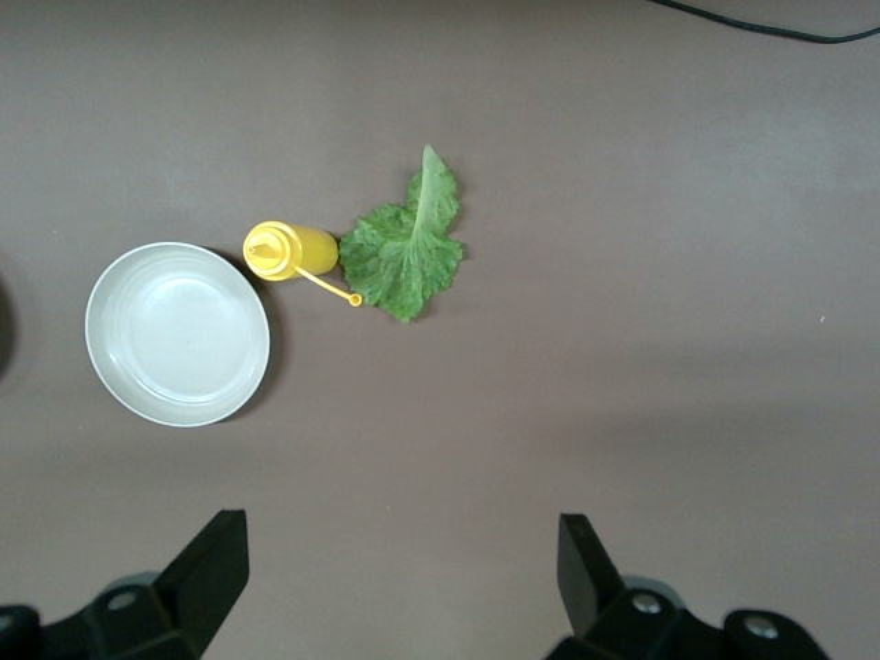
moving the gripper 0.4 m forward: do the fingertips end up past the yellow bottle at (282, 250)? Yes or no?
Yes
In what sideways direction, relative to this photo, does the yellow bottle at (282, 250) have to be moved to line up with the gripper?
Right
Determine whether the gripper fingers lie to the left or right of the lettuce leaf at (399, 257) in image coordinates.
Right
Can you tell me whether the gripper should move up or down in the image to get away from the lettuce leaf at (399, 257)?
Down
